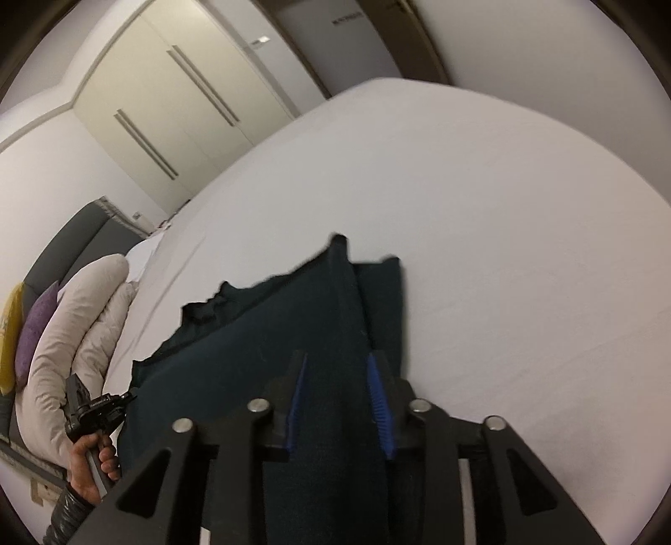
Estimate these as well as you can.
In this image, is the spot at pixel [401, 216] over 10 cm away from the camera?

yes

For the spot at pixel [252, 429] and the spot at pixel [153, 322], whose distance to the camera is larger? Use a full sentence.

Comparing the spot at pixel [153, 322] and the spot at pixel [252, 429], the more distant object is the spot at pixel [153, 322].

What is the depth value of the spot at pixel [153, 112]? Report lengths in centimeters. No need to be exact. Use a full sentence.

Looking through the camera, the spot at pixel [153, 112] is about 134 cm away.

